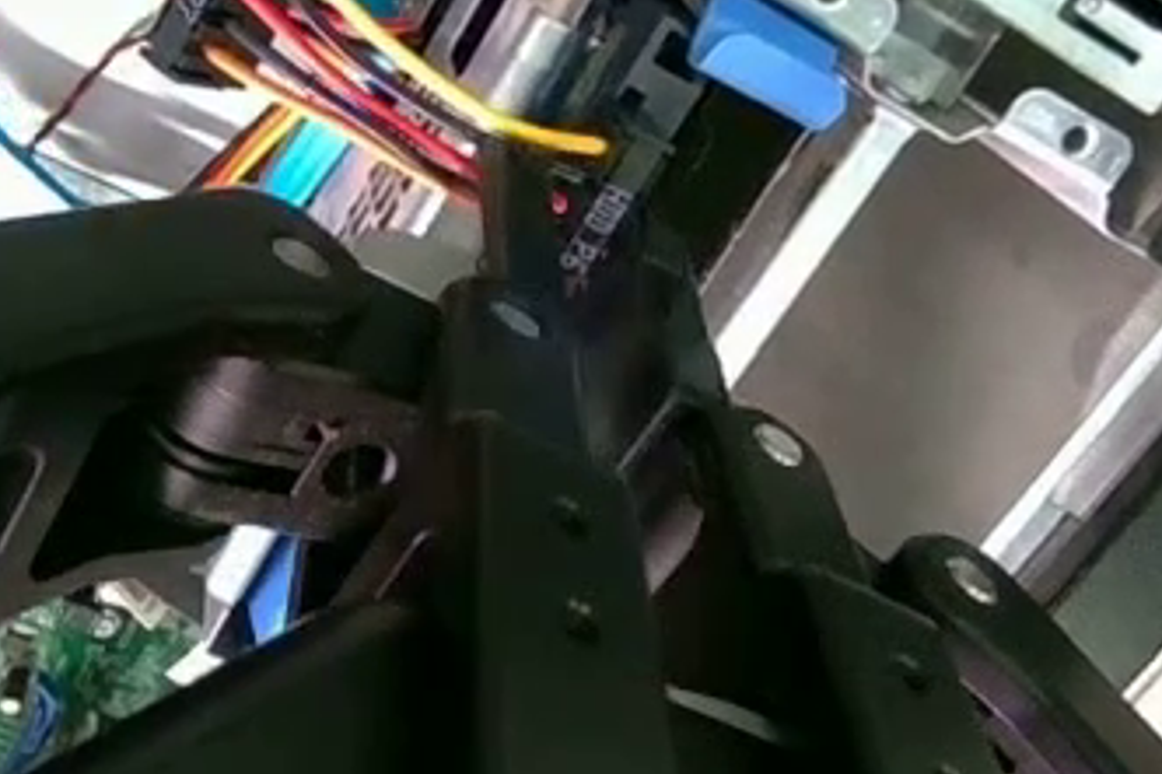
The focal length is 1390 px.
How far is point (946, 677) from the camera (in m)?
0.09
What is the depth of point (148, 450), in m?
0.11
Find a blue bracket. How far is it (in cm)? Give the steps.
Pixel: (771, 40)
Edge pixels: (697, 16), (849, 95)
Span in pixels = √((849 − 697)² + (95 − 16)²) = 171 px
Actual span ≈ 1.8 cm
Depth = focal length × actual span ÷ span in pixels = 1390 × 1.8 ÷ 171 = 14.6 cm
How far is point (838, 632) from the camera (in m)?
0.09
